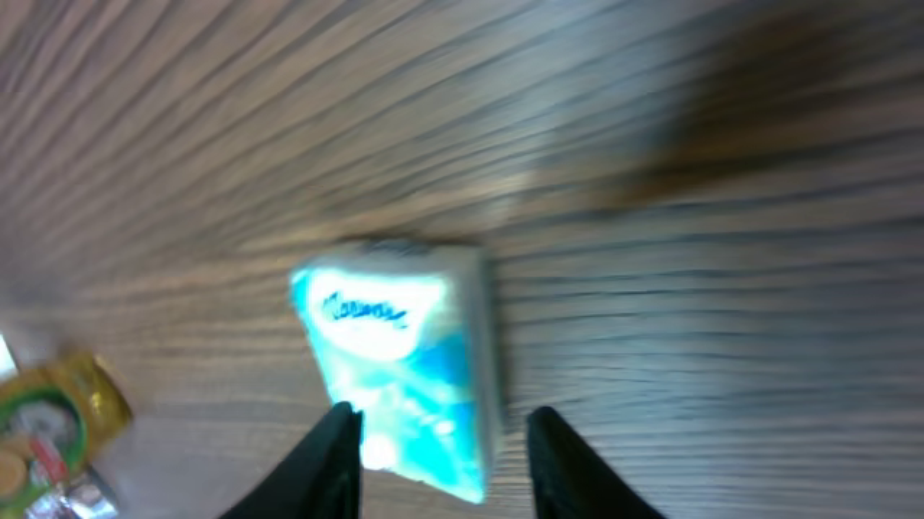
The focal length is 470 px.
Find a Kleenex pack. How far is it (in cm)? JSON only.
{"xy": [390, 296], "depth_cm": 11.9}
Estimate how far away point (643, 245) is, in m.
0.116
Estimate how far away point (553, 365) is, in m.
0.142
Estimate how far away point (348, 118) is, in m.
0.131
